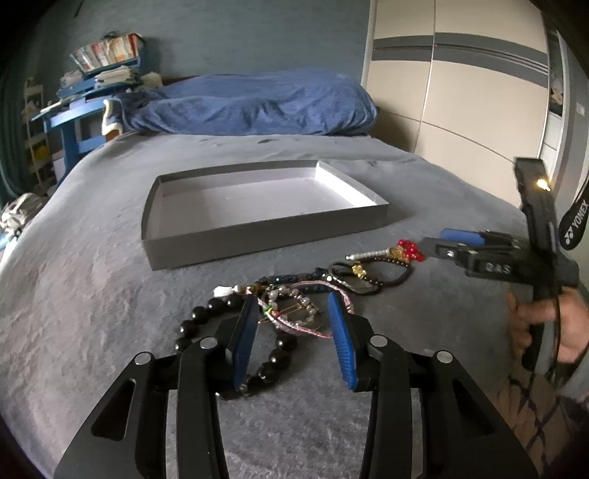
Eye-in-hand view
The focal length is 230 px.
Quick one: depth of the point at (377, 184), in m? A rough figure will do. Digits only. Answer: 0.45
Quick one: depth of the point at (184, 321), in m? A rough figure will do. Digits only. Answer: 0.14
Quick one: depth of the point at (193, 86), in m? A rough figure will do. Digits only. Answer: 0.96
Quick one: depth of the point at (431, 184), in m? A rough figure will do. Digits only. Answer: 0.52
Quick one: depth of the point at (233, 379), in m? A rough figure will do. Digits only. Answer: 0.06
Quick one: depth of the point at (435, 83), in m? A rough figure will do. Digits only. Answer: 1.02
